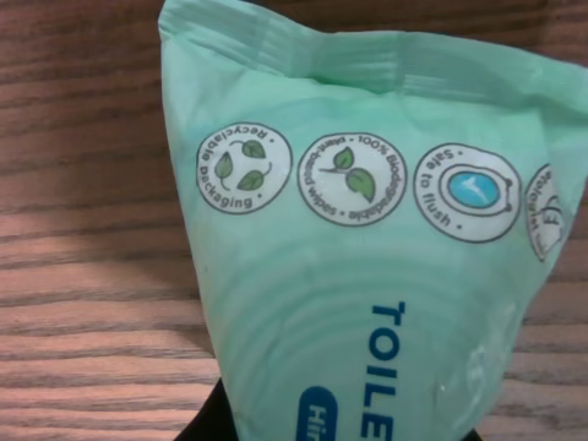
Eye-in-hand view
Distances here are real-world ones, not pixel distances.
pixel <575, 238> → pixel <168, 88> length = 10.1 cm
pixel <168, 88> depth (from camera) = 8.2 cm
camera-to-pixel <28, 119> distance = 9.3 cm
